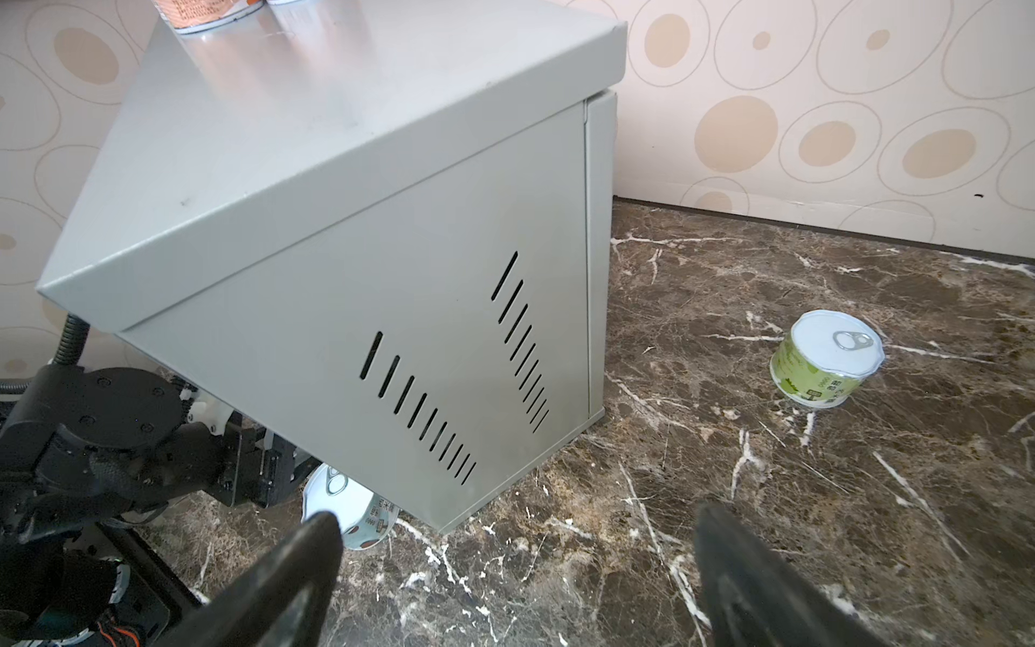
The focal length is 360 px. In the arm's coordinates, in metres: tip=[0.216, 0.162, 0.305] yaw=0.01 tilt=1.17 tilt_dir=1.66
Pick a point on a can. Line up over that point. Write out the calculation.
Can: pixel (828, 356)
Where the gripper would land: (573, 605)
Error right in the image ≈ 0.268 m
Error up in the image ≈ 0.174 m
Image right, in the arm's axes = (cos(yaw), sin(yaw)) = (cos(0.01), sin(0.01)) = (1.000, 0.010)
Image up, in the arm's axes = (-sin(yaw), cos(yaw)) = (-0.010, 1.000)
Move = error right * image right + error up * image up = 0.268 * (1.000, 0.010) + 0.174 * (-0.010, 1.000) = (0.266, 0.177) m
Target = tip + move = (0.216, 0.162) + (0.266, 0.177) = (0.482, 0.339) m
Length of the move = sqrt(0.266^2 + 0.177^2) = 0.320 m
Lined up already (within 0.02 m)? 0.320 >= 0.02, so no
